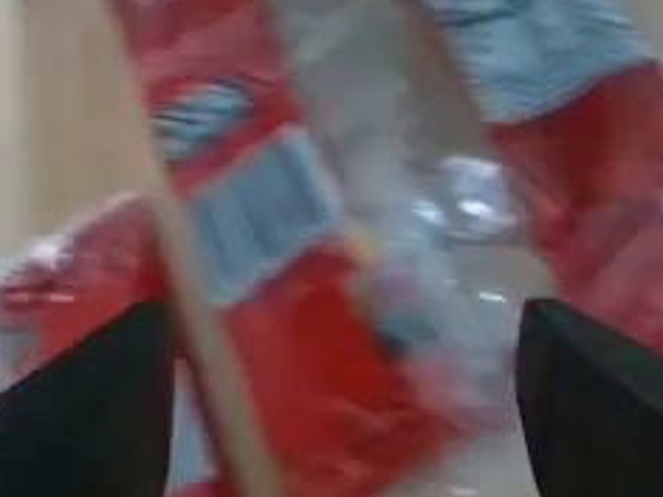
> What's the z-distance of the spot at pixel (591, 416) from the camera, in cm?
It's 9.0 centimetres away.
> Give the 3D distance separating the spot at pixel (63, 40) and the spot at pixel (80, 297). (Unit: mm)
Looks like 88 millimetres.
